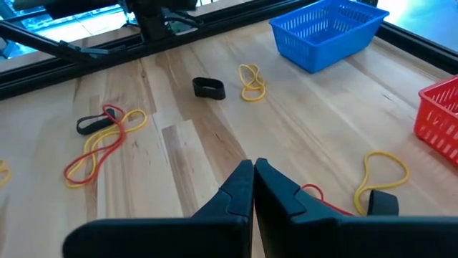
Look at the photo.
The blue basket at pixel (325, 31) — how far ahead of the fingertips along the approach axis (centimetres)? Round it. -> 39 centimetres.
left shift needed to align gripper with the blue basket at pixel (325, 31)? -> Nope.
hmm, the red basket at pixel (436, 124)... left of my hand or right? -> Right.
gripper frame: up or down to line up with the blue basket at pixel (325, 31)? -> Up.
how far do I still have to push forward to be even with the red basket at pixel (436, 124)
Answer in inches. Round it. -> 5 inches.
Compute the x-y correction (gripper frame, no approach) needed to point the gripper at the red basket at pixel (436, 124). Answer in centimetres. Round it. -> Right: 20 centimetres; down: 2 centimetres.
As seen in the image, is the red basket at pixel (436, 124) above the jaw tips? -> Yep.
